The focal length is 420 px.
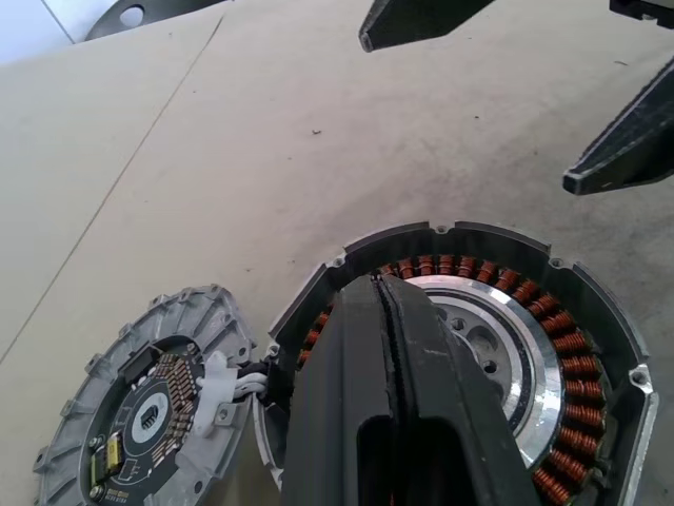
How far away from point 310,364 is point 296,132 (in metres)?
0.192

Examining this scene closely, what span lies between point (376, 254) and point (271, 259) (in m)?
0.062

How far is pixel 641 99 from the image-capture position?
0.287ft

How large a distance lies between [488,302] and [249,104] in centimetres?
21.7

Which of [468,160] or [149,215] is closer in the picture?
[468,160]

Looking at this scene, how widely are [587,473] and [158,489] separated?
0.106 m

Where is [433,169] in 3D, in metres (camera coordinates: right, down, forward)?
(0.044, -0.041, 0.191)

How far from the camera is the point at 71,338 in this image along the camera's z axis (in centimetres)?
18.4

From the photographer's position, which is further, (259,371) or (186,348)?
(186,348)

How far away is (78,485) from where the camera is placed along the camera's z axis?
0.128m

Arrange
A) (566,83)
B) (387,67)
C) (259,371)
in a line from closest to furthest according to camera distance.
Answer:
(259,371), (566,83), (387,67)

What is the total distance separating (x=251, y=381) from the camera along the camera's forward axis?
0.112 meters

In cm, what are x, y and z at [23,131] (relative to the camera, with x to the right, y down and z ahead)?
(-26.5, -10.8, 35.0)

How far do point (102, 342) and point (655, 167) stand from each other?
19.9 centimetres

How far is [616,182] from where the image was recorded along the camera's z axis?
91mm

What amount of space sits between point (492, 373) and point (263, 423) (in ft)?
0.194

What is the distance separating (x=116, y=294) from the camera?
7.67 inches

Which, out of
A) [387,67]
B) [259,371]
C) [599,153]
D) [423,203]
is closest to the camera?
[599,153]

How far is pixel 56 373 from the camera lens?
174 millimetres

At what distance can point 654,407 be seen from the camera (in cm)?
8.6

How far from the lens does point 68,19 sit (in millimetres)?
665

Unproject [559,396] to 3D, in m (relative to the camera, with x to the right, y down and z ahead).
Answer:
(0.052, 0.032, 0.097)
